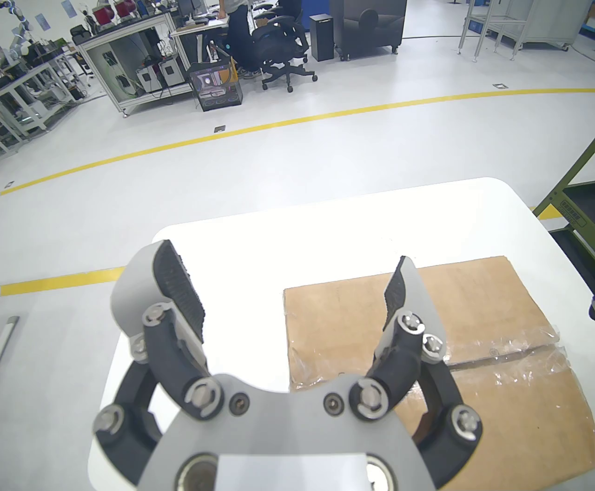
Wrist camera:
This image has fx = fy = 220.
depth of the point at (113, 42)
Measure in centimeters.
223.8cm
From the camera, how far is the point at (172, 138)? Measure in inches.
87.2in
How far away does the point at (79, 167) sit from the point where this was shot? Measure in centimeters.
219.5cm
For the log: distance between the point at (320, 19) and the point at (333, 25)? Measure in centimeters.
18.9cm
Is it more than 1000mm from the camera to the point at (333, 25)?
yes
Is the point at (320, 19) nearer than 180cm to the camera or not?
no
